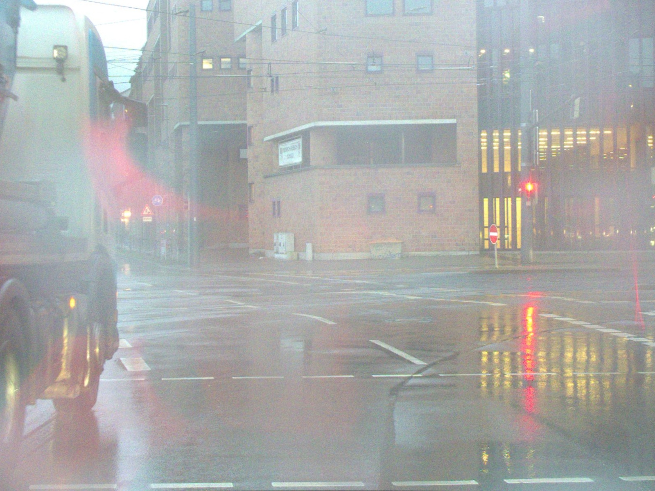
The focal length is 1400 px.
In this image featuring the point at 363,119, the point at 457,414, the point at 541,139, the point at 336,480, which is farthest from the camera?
the point at 363,119

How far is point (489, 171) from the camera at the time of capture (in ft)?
218

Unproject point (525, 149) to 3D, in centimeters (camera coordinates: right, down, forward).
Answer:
(927, -450, 6594)

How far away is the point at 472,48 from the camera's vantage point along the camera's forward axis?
217 ft

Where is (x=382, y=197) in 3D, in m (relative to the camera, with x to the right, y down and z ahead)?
(2.63, -2.29, 66.96)

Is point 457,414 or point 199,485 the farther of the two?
point 457,414

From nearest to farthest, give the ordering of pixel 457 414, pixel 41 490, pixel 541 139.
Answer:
pixel 41 490 < pixel 457 414 < pixel 541 139

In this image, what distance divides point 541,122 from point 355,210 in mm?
11808

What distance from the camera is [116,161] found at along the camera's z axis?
39.2ft

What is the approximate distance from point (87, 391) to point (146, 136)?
6.33 feet

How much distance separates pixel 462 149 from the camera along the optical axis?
68.3 metres

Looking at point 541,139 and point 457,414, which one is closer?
point 457,414

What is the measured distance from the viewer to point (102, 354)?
35.7ft

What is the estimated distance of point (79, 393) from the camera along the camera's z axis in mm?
9933

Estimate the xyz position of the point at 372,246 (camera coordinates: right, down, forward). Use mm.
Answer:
(2135, 70, 66711)

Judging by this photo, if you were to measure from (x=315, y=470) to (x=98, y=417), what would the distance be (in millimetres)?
2710

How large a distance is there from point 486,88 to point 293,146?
13.3 metres

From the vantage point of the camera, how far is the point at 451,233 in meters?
66.5

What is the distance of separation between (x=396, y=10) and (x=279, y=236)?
13849mm

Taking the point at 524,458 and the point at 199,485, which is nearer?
the point at 199,485

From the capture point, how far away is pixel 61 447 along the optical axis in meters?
9.56

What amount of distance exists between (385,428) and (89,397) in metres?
2.20

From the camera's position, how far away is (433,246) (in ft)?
218
